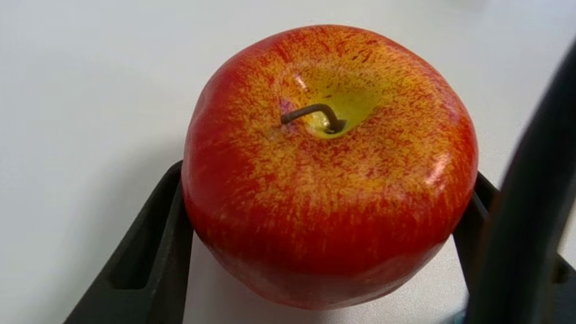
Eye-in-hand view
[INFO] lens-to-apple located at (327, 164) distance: 0.076 m
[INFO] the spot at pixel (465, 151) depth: 0.081 m
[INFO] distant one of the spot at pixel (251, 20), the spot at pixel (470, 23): the spot at pixel (470, 23)
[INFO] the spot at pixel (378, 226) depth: 0.071 m
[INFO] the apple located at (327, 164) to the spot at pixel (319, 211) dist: 0.010 m
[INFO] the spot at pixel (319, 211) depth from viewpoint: 0.071 m
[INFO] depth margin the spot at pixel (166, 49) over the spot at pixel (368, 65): 0.081 m
